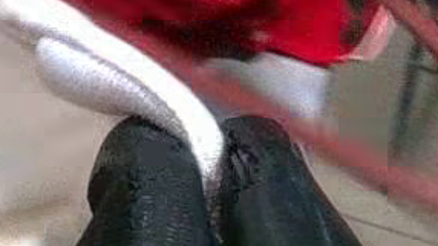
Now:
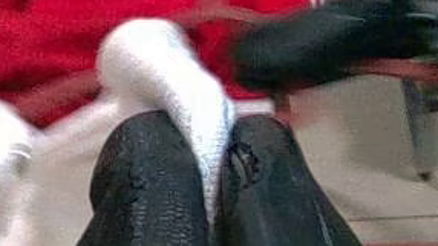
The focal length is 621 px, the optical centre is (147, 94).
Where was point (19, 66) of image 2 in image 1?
out of view
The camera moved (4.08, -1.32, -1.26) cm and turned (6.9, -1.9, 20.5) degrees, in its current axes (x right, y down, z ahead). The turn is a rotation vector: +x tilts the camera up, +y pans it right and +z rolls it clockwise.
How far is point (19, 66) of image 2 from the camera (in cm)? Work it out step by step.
Same point in image 1: out of view, so can't triangulate
Estimated depth ≈ 36.9 cm
